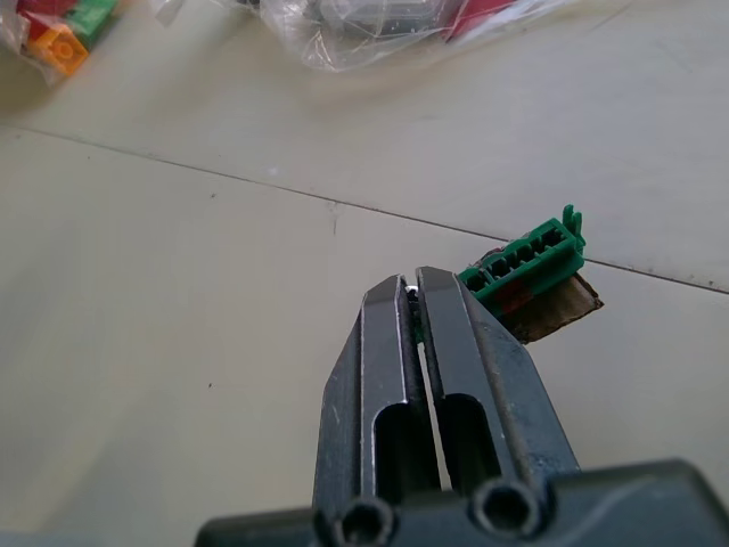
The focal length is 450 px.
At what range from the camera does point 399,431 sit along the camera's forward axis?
2.48 inches

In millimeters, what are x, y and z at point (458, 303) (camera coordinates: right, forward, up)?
(17, 82, -6)

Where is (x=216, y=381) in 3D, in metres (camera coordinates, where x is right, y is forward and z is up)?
(-0.054, 0.164, -0.041)

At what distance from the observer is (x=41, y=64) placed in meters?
0.371

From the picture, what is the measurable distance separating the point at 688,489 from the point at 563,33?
0.200m

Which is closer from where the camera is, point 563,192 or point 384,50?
point 563,192

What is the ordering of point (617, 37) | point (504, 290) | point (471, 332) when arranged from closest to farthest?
point (471, 332), point (504, 290), point (617, 37)

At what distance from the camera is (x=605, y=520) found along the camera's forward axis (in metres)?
0.047

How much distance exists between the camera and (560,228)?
10.3 centimetres

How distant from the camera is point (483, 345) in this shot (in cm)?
7.0

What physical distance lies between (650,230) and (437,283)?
0.285ft

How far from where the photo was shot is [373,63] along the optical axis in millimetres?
218

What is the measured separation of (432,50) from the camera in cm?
21.2

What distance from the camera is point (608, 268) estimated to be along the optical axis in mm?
132

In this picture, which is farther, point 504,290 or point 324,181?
point 324,181

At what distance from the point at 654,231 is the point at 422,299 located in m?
0.094

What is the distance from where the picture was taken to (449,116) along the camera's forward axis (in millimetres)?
190

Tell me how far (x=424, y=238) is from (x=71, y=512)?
164 millimetres

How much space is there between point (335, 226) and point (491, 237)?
2.45 inches

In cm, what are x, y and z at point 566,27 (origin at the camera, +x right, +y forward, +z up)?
(8.8, 19.3, 10.6)

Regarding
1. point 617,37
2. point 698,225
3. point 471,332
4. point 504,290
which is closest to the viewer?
point 471,332

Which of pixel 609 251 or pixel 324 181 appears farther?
pixel 324 181

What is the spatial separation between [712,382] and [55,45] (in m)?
0.465
